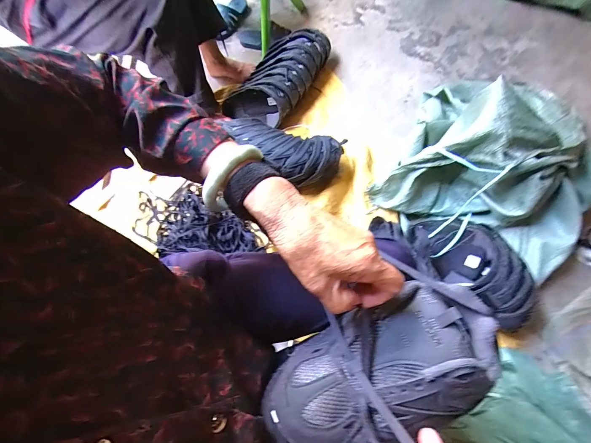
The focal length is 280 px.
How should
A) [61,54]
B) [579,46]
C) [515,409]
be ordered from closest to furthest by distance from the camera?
[61,54] → [515,409] → [579,46]

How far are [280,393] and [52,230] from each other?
0.796 ft

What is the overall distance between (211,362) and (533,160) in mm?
782

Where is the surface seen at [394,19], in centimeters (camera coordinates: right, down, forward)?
(41.2, -84.5, 118.7)

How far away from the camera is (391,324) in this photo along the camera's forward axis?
28.8 centimetres

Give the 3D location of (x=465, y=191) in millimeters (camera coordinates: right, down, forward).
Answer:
(497, -88, 834)

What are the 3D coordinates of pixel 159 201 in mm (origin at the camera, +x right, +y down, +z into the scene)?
(-434, -64, 909)

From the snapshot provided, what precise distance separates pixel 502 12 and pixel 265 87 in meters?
1.073

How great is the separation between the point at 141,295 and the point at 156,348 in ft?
0.148

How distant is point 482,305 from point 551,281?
69.7 cm

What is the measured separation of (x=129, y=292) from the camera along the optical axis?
23.2 centimetres

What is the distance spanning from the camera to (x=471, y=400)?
26.4 cm

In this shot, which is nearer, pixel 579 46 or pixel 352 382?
pixel 352 382

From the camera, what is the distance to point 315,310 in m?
0.367

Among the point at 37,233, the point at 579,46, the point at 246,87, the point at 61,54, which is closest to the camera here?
the point at 37,233

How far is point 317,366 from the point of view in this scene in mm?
296

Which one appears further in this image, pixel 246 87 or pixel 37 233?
pixel 246 87

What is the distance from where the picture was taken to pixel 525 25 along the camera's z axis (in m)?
1.113

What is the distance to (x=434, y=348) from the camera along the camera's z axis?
10.43 inches

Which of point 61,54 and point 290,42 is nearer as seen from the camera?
point 61,54

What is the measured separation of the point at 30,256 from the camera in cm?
17.7

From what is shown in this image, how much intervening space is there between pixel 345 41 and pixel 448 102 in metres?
0.517

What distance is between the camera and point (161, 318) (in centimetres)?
24.6
